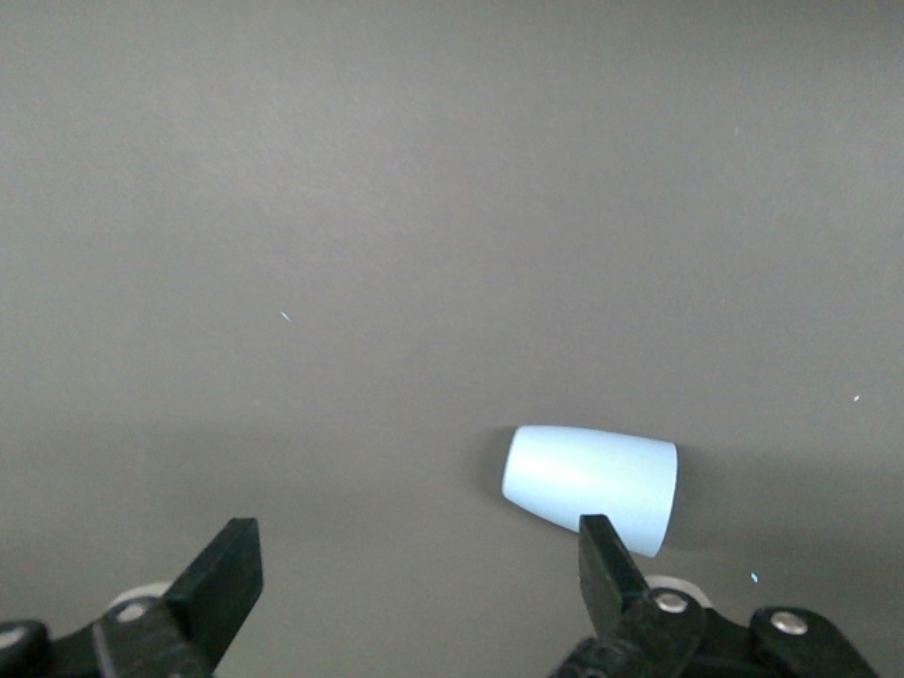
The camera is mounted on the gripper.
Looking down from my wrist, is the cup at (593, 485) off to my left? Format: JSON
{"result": false}
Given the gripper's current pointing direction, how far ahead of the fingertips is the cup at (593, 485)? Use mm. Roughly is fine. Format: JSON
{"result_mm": 182}
